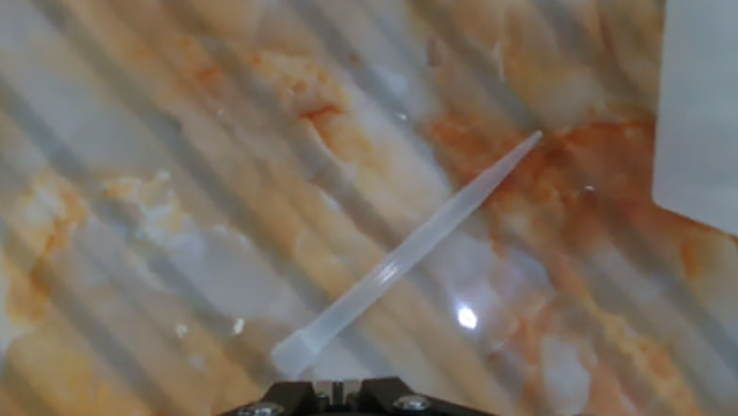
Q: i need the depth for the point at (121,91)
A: The scene depth at the point at (121,91) is 36.0 centimeters.
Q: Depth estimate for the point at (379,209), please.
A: The camera is separated from the point at (379,209) by 37.2 centimeters.
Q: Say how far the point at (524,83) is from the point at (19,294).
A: The point at (524,83) and the point at (19,294) are 23.7 centimeters apart.
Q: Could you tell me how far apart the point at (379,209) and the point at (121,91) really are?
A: As the crow flies, the point at (379,209) to the point at (121,91) is 12.2 centimeters.
